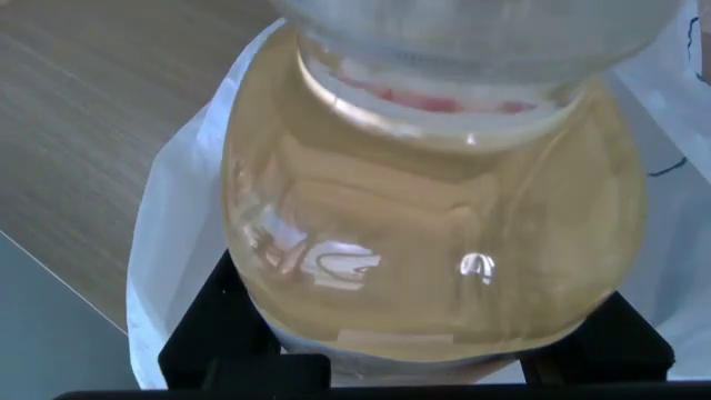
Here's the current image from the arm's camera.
Query: Pick the farther one: point (653, 96) or point (159, 76).
Result: point (159, 76)
Query: Distance of point (158, 110) from the lens?
Result: 0.313 m
Query: Looking at this photo, is point (86, 163) or point (159, 56) farther from where the picture was taken?
Result: point (159, 56)
Query: If I'm looking through this camera, how far away is point (37, 249)?
Result: 0.249 m
Query: Find the depth of point (696, 131).
Result: 0.138 m
